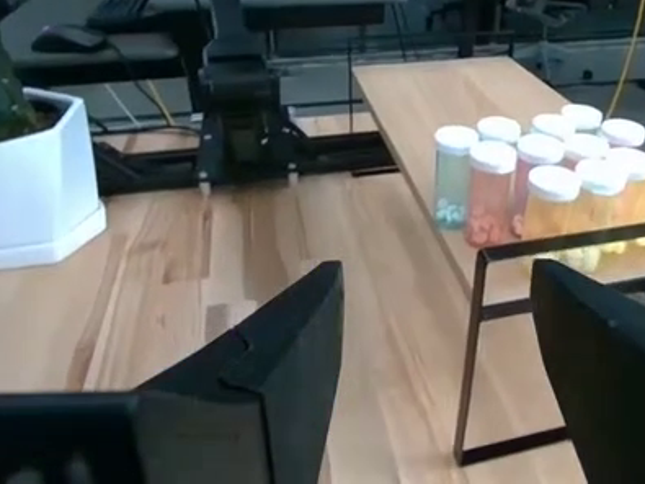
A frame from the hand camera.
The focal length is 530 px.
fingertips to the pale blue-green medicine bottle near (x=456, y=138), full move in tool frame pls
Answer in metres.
right by 0.025 m, then down by 0.027 m, then forward by 0.212 m
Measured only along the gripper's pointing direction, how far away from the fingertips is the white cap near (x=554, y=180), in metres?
0.162 m
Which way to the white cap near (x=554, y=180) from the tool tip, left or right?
right
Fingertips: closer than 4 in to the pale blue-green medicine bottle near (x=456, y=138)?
no
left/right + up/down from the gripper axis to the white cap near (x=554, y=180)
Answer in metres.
right by 0.071 m, then down by 0.036 m
